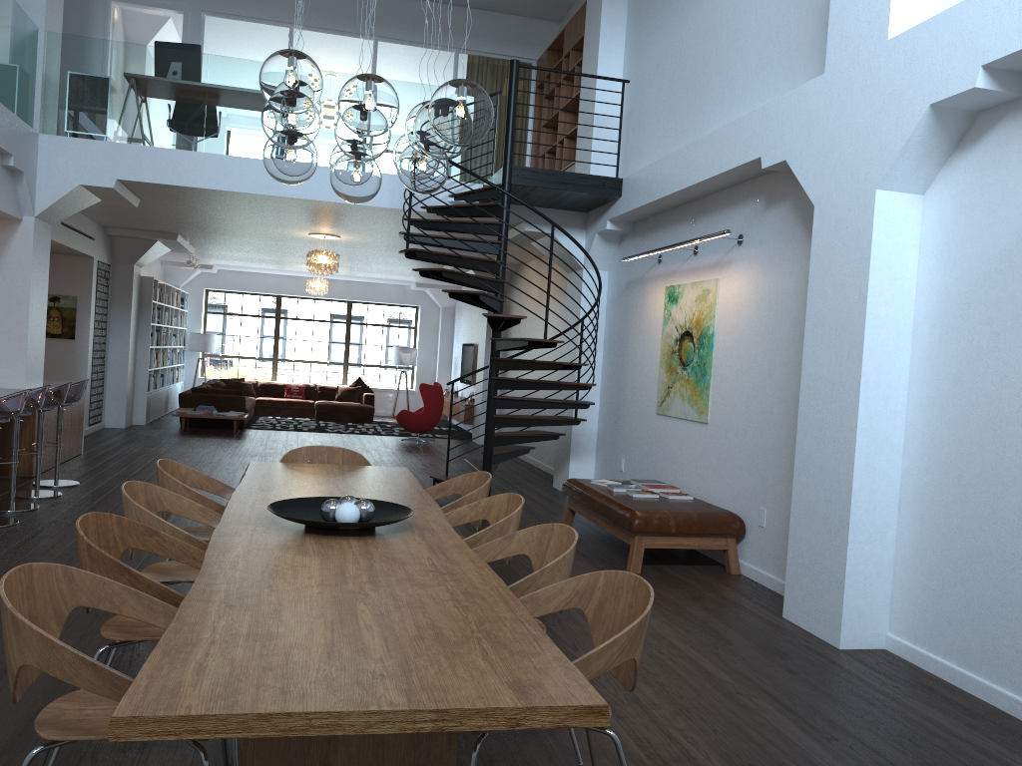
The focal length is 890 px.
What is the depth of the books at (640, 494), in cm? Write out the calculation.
Opposite edges: (626, 494), (659, 495)
Actual span: about 26.5 cm
Span in the image = sqrt((659 - 626)^2 + (495 - 494)^2) = 33 px
Distance = focal length * actual span / span in the image = 890 * 26.5 / 33 = 714.7 cm
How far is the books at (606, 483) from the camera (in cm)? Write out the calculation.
Opposite edges: (591, 482), (621, 482)
Actual span: about 26.8 cm
Span in the image = 621 - 591 = 30 px
Distance = focal length * actual span / span in the image = 890 * 26.8 / 30 = 795.1 cm
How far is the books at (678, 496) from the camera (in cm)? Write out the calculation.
Opposite edges: (659, 495), (692, 497)
Actual span: about 27.5 cm
Span in the image = sqrt((692 - 659)^2 + (497 - 495)^2) = 33 px
Distance = focal length * actual span / span in the image = 890 * 27.5 / 33 = 741.7 cm
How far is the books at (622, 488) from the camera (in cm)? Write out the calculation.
Opposite edges: (609, 488), (641, 487)
Actual span: about 26.9 cm
Span in the image = sqrt((641 - 609)^2 + (488 - 487)^2) = 32 px
Distance = focal length * actual span / span in the image = 890 * 26.9 / 32 = 748.2 cm
